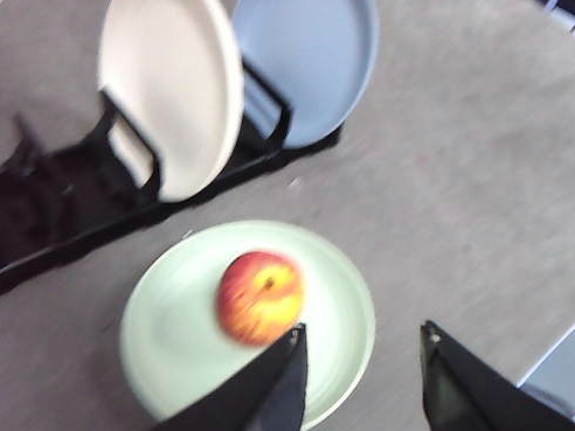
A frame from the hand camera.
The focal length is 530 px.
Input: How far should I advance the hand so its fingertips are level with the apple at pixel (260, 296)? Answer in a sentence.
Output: Moving straight along its axis, the tool tip reaches the level of the apple at pixel (260, 296) after 26 cm.
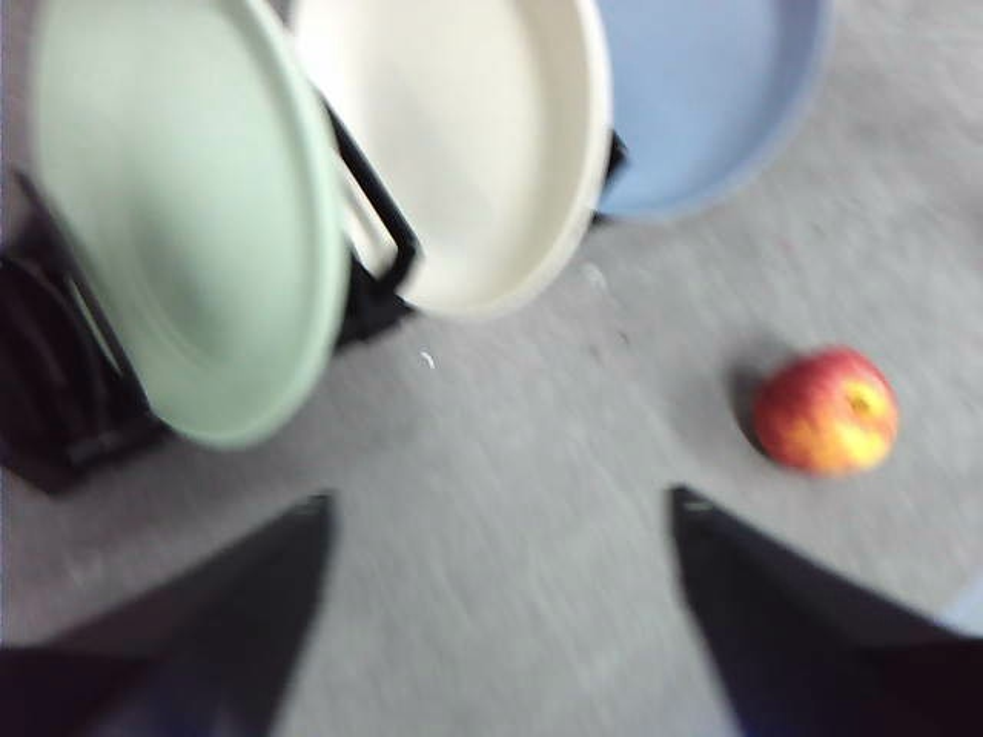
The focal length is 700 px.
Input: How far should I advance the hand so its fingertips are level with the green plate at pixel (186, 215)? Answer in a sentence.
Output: Moving straight along its axis, the tool tip reaches the level of the green plate at pixel (186, 215) after 19 cm.
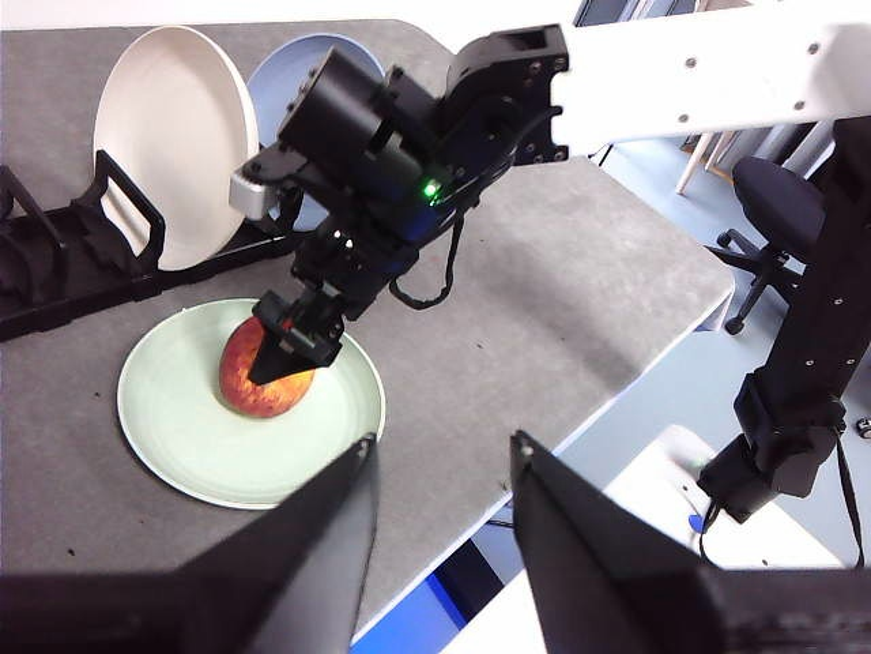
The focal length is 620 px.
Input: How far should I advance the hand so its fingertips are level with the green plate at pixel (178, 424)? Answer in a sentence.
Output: Moving straight along its axis, the tool tip reaches the level of the green plate at pixel (178, 424) after 31 cm.
